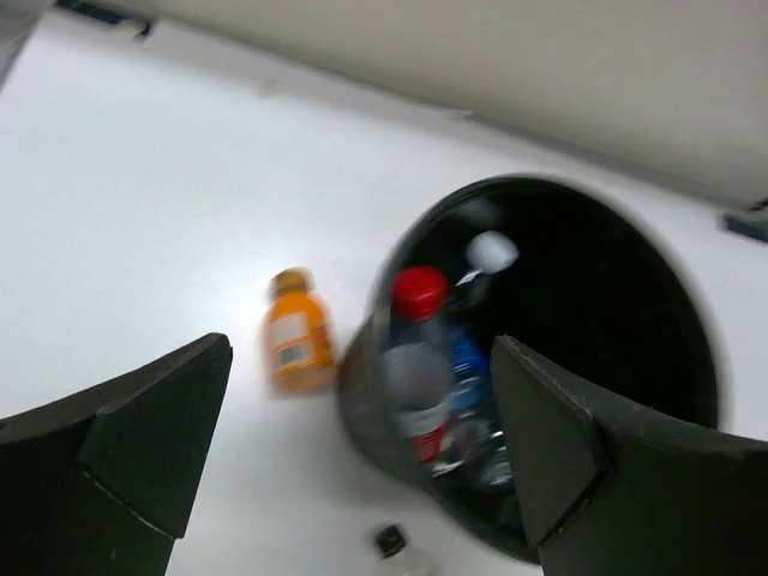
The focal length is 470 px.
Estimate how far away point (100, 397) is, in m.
0.093
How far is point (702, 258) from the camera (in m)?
0.706
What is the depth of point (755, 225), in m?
0.760
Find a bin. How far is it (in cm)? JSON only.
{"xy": [591, 297], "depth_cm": 37.7}
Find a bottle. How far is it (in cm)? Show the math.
Location: (297, 323)
Edge pixels: (284, 271), (308, 389)
Apparent size = √((308 - 284)² + (389 - 271)²) = 120 px
Actual size ≈ 12.2 cm
Depth = focal length × actual size / apparent size = 470 × 12.2 / 120 = 47.8 cm
